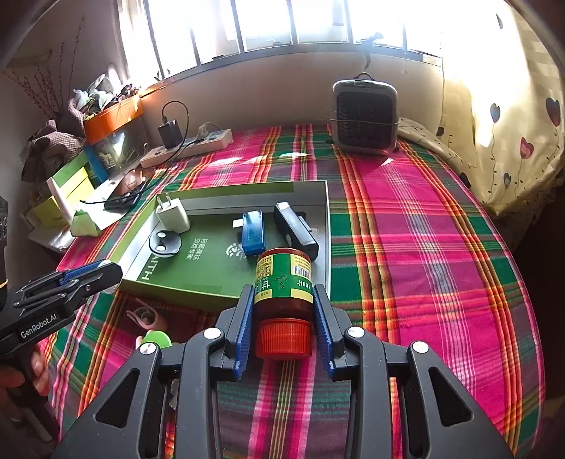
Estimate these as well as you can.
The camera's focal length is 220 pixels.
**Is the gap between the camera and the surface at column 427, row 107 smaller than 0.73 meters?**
yes

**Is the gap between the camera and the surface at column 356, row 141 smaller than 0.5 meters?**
yes

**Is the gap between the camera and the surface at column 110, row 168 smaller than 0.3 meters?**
no

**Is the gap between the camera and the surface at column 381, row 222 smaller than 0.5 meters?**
yes

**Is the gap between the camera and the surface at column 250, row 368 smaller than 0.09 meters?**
no

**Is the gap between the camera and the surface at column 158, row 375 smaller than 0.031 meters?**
no

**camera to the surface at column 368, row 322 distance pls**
approximately 0.154 meters

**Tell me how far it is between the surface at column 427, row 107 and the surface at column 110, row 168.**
approximately 0.949 meters

